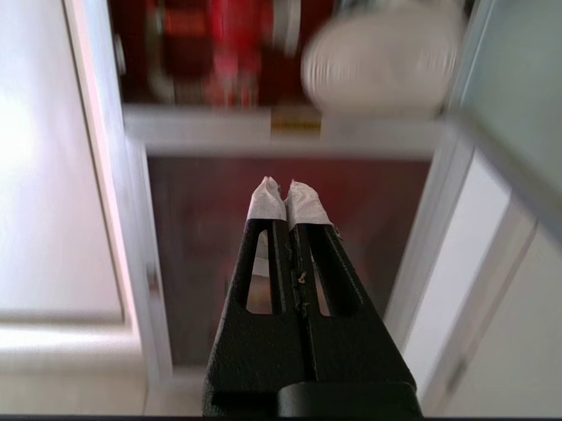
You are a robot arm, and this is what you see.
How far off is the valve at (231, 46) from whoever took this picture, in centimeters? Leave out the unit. 67.1
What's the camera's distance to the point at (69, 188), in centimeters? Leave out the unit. 97.6
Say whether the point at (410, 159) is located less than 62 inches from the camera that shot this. yes
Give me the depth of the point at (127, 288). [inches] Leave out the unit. 45.8
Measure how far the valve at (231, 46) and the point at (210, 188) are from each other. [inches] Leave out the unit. 10.5
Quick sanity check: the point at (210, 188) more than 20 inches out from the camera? yes
